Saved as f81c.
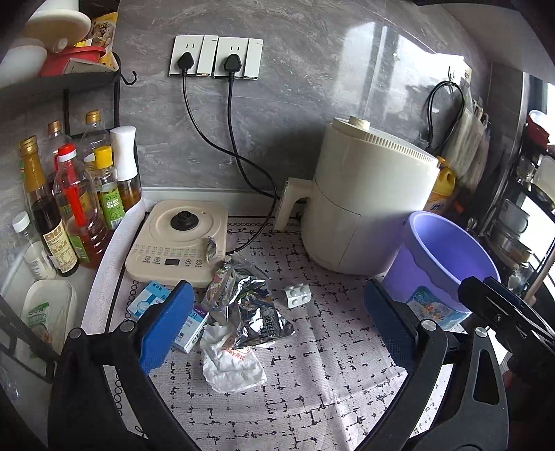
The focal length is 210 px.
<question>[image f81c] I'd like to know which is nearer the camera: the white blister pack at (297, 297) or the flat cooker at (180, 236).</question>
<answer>The white blister pack</answer>
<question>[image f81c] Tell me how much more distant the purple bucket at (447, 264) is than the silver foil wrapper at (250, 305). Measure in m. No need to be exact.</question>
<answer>About 0.05 m</answer>
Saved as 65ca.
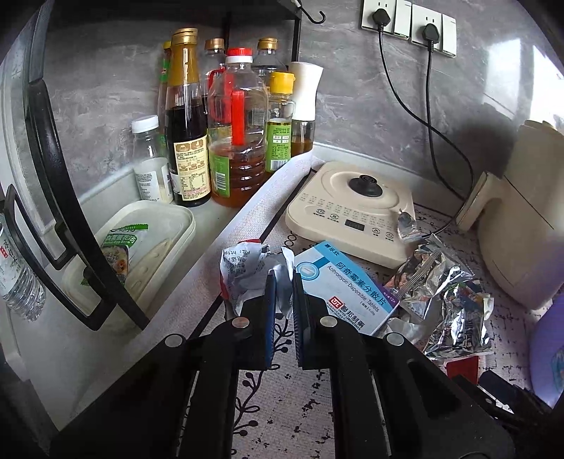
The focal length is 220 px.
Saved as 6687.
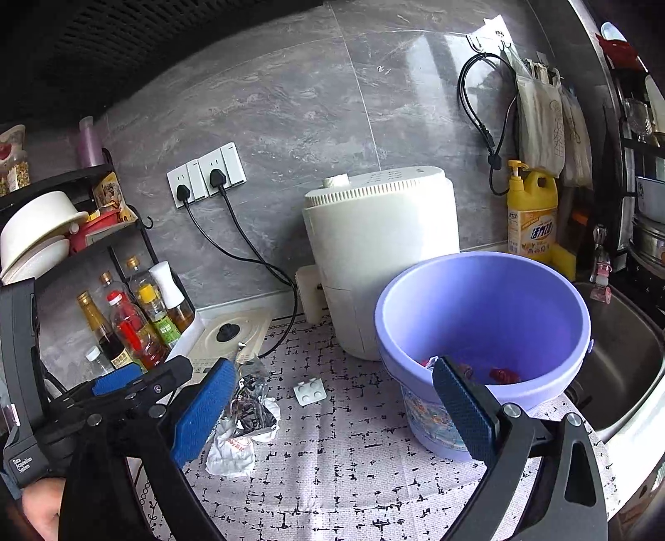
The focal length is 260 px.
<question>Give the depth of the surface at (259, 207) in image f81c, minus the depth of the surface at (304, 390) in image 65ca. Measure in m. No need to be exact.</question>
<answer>0.37 m</answer>
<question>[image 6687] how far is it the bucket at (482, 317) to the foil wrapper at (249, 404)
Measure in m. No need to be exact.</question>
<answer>About 0.32 m</answer>
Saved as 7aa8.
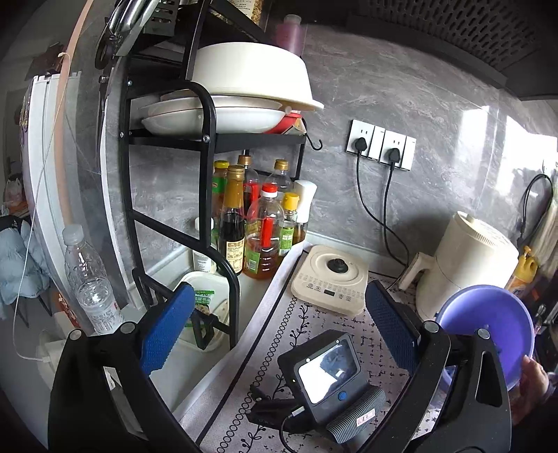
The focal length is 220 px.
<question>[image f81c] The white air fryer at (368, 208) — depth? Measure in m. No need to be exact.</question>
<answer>About 0.30 m</answer>
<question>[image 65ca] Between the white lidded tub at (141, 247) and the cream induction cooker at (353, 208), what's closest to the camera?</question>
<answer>The white lidded tub</answer>
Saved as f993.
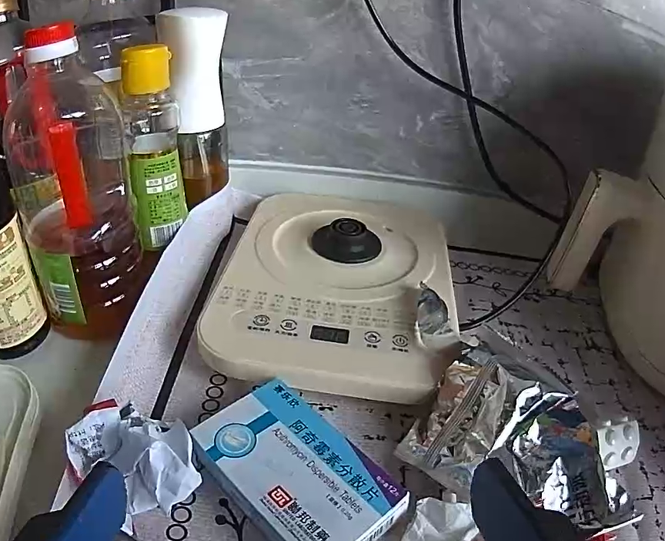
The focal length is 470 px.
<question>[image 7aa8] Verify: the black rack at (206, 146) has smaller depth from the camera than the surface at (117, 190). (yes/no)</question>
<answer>Yes</answer>
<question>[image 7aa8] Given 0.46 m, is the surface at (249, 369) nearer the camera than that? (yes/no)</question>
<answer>Yes</answer>
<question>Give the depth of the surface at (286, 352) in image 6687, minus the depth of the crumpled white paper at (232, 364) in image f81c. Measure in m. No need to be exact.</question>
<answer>0.24 m</answer>
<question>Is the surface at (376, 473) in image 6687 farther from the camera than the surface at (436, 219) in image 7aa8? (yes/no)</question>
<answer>No</answer>
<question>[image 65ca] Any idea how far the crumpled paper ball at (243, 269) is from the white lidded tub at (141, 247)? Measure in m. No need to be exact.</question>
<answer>About 0.14 m</answer>
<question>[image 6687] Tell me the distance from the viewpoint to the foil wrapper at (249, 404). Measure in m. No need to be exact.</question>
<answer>About 0.31 m</answer>
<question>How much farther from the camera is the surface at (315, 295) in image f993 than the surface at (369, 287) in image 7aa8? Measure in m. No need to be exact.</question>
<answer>0.22 m</answer>
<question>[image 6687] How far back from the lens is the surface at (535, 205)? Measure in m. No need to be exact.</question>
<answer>About 0.39 m</answer>
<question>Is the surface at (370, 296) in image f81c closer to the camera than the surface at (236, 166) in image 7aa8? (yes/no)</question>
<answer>Yes</answer>
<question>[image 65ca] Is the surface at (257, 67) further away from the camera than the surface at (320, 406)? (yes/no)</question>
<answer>Yes</answer>
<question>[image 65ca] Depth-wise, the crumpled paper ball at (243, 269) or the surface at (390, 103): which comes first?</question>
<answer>The crumpled paper ball at (243, 269)</answer>
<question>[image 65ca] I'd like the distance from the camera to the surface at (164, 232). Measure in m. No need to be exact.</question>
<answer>About 0.23 m</answer>
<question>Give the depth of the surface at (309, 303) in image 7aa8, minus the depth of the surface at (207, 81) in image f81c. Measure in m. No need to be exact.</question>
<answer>0.11 m</answer>
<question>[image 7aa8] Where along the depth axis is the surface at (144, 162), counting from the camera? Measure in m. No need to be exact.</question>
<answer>About 0.30 m</answer>
